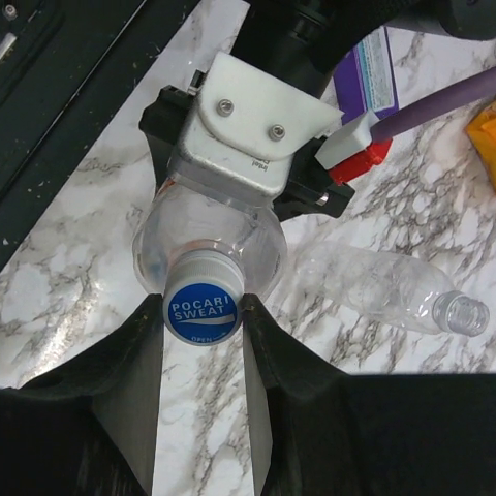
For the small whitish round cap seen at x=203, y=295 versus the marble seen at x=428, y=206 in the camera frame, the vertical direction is down.
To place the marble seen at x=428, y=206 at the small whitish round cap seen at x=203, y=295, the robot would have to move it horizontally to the left in the image.
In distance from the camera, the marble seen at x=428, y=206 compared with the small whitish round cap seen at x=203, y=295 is farther.
